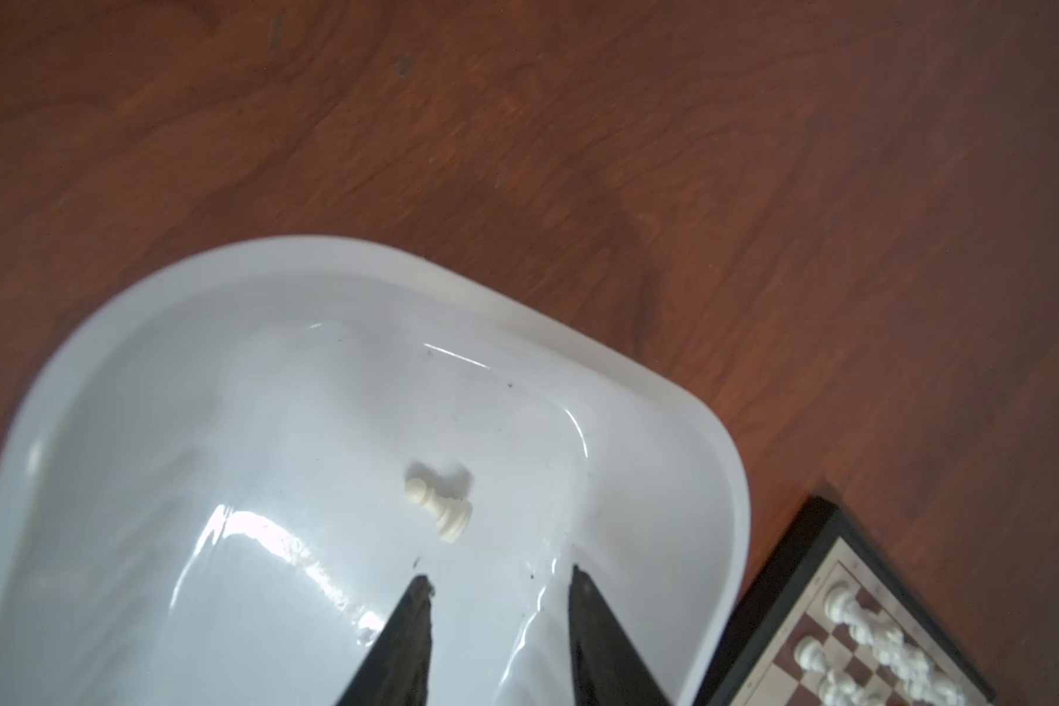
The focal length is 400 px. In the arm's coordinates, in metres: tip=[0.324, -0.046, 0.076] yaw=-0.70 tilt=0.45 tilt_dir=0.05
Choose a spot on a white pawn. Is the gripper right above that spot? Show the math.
White pawn: pixel (450, 510)
Going straight down, the gripper lands at: (443, 482)
Error right in the picture ≈ 0.002 m
Error up in the picture ≈ -0.012 m
Picture right, in the arm's axes = (cos(yaw), sin(yaw)) = (cos(-0.70), sin(-0.70)) = (0.765, -0.644)
Picture up, in the arm's axes = (-sin(yaw), cos(yaw)) = (0.644, 0.765)
Move = error right × picture right + error up × picture up = 0.002 × (0.765, -0.644) + (-0.012) × (0.644, 0.765) = (-0.006, -0.010) m
Goal = tip + move = (0.324, -0.046) + (-0.006, -0.010) = (0.318, -0.056) m
Distance to move = √((-0.006)² + (-0.010)²) = 0.012 m
Lined up (within 0.02 m)? 0.012 < 0.02, so yes
